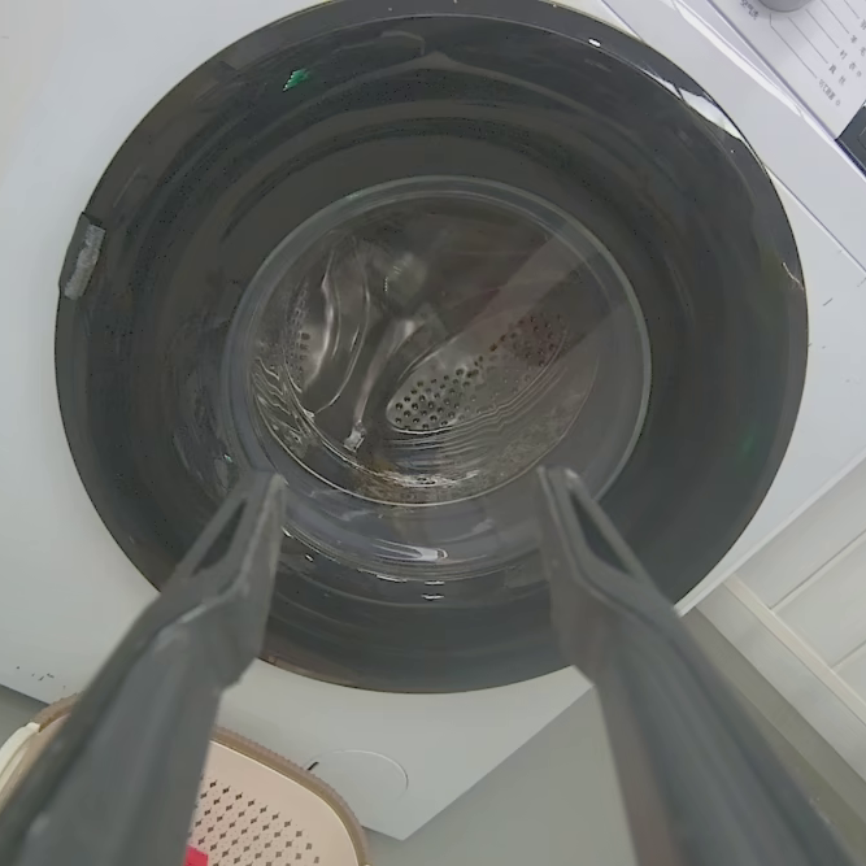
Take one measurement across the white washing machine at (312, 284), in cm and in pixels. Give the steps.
Real span: about 62.4 cm
Endpoints: (12, 164), (823, 489)
Apparent span = sqrt((823 - 12)^2 + (489 - 164)^2) = 874 px
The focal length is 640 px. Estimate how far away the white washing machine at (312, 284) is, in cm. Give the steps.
Depth = focal length * real span / apparent span = 640 * 62.4 / 874 = 45.7 cm
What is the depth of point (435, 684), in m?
0.53
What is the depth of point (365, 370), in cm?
50.3
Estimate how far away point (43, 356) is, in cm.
43.3
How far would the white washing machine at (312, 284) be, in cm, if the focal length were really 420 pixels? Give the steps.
Depth = focal length * real span / apparent span = 420 * 62.4 / 874 = 30.0 cm
